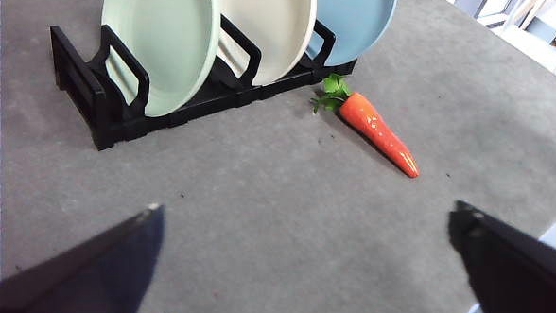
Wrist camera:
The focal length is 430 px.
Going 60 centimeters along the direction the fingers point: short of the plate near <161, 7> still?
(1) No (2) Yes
1
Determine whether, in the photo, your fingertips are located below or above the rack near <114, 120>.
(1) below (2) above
1
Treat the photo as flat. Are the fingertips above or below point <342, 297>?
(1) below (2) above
2
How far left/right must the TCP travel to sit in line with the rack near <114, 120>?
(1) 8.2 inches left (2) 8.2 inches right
1
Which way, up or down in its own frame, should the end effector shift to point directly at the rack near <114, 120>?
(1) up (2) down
2
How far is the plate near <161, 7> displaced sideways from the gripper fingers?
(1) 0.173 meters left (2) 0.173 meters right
1
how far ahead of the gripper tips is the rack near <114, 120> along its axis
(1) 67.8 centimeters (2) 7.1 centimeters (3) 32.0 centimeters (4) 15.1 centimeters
3
